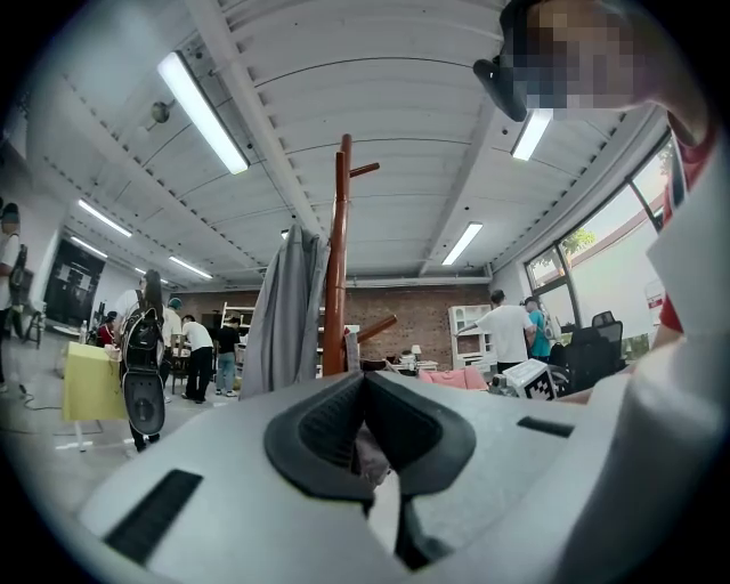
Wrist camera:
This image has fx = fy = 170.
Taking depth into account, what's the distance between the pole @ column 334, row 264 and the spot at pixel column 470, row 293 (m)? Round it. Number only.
4.4
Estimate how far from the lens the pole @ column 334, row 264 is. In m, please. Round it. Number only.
0.3
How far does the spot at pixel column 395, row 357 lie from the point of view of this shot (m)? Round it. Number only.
3.2
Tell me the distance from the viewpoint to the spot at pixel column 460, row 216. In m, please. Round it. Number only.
2.2
